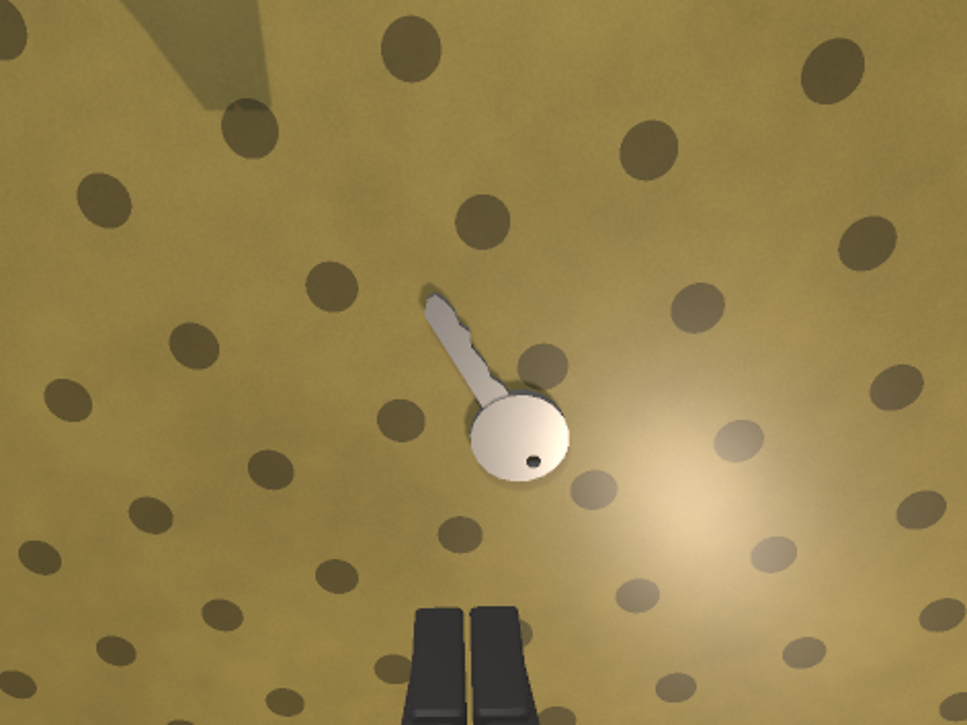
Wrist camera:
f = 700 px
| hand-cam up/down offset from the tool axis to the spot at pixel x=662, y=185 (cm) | up 4.9 |
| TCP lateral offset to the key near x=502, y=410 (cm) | right 1.1 |
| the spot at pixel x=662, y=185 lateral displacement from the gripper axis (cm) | right 4.6 |
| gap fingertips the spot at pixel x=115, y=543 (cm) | 15.4 |
